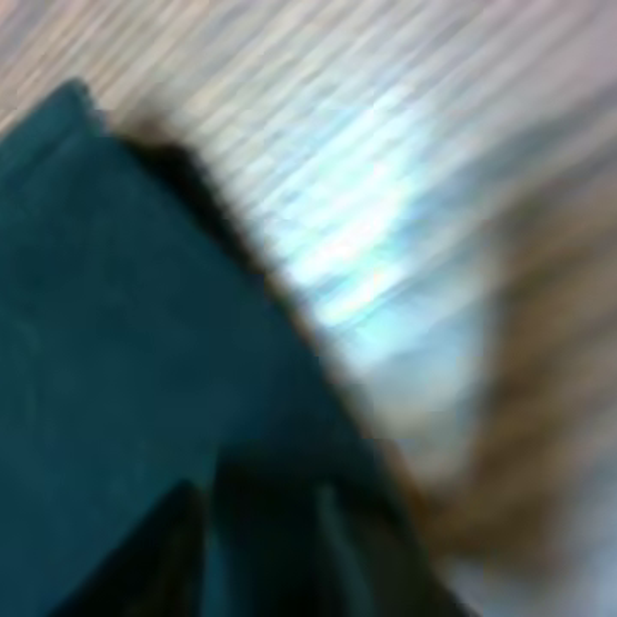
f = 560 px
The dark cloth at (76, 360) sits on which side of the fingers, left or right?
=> left
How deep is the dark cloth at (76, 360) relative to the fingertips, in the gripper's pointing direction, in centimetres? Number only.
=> 2.7
